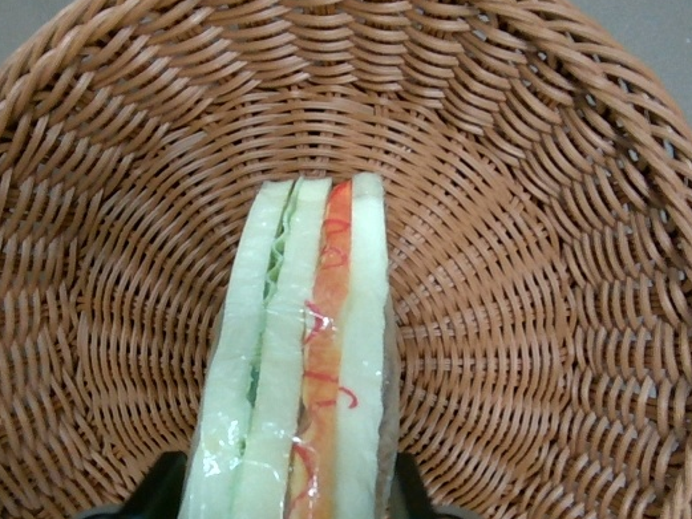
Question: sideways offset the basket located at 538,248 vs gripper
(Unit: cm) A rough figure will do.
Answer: Roughly 10 cm right for the basket located at 538,248.

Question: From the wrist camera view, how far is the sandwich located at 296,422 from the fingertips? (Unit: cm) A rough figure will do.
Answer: The gap is 4 cm.

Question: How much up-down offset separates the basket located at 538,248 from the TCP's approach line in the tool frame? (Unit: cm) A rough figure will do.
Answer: Target offset 7 cm up.

